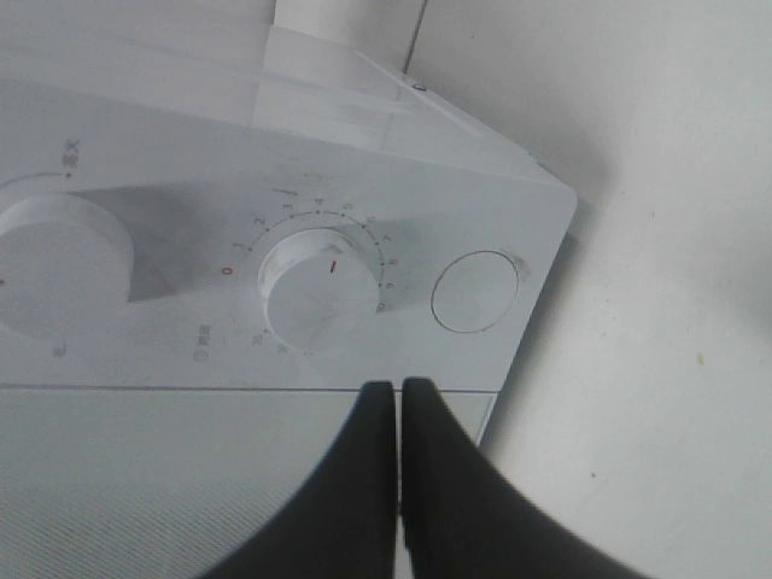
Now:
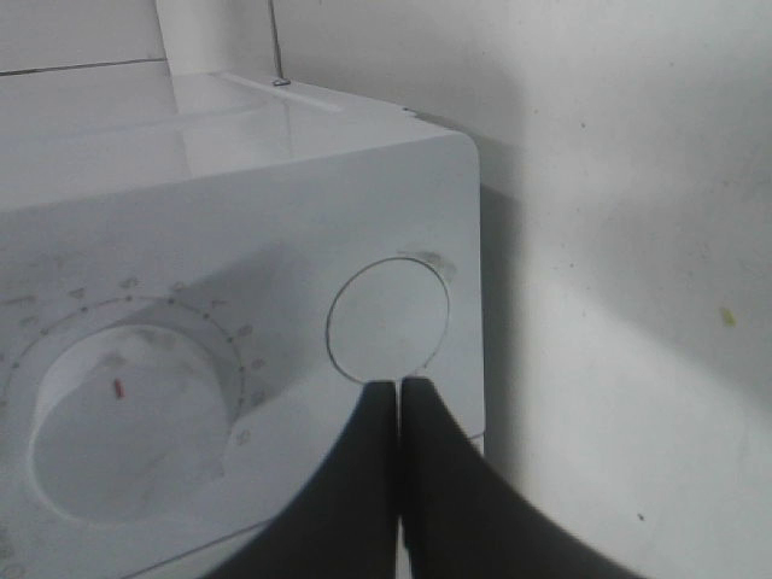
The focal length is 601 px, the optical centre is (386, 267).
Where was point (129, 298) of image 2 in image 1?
[343, 215]
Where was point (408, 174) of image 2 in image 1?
[531, 202]
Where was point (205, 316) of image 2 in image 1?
[377, 243]
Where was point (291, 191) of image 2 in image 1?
[461, 186]
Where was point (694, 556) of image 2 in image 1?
[621, 500]
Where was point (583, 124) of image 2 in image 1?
[652, 214]
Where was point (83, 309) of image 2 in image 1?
[317, 211]
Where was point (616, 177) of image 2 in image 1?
[662, 255]
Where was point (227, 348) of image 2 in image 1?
[379, 268]
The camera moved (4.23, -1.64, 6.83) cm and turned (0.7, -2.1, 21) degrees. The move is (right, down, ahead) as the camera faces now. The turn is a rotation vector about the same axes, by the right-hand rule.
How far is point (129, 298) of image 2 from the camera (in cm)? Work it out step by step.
In image 1: (343, 215)
Lens distortion: small
With the camera's turn undone = (343, 215) rotated by (-0.7, 2.1, -21) degrees = (350, 237)
Disparity in x = 350 - 129 = 221 px
Pixels from centre = 350 - 386 = -36 px
Depth = (focal length × move right - pixels from centre × move ahead) / disparity = (601 × 4.23 - (-36) × 6.83) / 221 = (2542.23 - (-245.88)) / 221 = 2788.11 / 221 = 12.6 cm
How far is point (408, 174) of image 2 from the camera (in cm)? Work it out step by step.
In image 1: (531, 202)
Lens distortion: small
With the camera's turn undone = (531, 202) rotated by (-0.7, 2.1, -21) degrees = (522, 157)
Disparity in x = 522 - 408 = 114 px
Pixels from centre = 522 - 386 = 136 px
Depth = (focal length × move right - pixels from centre × move ahead) / disparity = (601 × 4.23 - 136 × 6.83) / 114 = (2542.23 - 928.88) / 114 = 1613.35 / 114 = 14.2 cm
